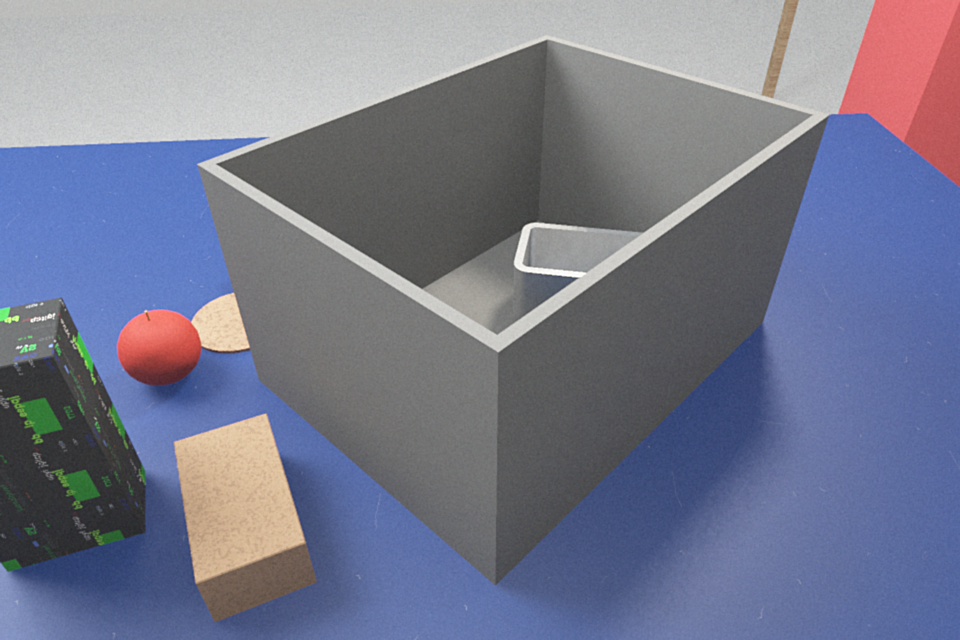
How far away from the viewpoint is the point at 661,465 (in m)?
0.576

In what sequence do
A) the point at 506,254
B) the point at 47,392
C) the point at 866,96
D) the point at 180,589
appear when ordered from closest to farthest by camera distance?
the point at 47,392, the point at 180,589, the point at 506,254, the point at 866,96

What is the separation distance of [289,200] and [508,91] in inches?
10.59

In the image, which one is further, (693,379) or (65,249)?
(65,249)

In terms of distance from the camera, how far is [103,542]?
520mm

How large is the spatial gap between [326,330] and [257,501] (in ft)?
0.421

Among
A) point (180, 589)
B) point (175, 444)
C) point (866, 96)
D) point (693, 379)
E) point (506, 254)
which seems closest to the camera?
point (180, 589)

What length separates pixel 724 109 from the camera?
2.065 ft

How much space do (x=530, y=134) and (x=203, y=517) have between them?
513mm

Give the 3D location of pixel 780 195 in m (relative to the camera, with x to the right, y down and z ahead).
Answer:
(0.246, -0.102, 0.577)

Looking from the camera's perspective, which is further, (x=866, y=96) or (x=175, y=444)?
(x=866, y=96)

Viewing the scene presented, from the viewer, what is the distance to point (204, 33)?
4270 mm

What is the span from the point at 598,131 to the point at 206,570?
0.548 m

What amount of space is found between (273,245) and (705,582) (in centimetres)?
38.3

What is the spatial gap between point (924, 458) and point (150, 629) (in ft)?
1.977

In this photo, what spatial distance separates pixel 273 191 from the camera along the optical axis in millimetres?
565

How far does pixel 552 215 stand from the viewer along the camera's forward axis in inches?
33.27

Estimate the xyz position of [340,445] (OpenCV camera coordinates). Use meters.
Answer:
(-0.115, 0.104, 0.584)

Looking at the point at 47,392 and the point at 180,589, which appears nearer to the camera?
the point at 47,392

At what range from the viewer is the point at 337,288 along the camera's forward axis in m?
0.450

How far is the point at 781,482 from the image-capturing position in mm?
562

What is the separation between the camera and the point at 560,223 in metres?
0.842

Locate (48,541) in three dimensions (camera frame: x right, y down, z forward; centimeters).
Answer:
(-30.6, 15.7, 50.1)
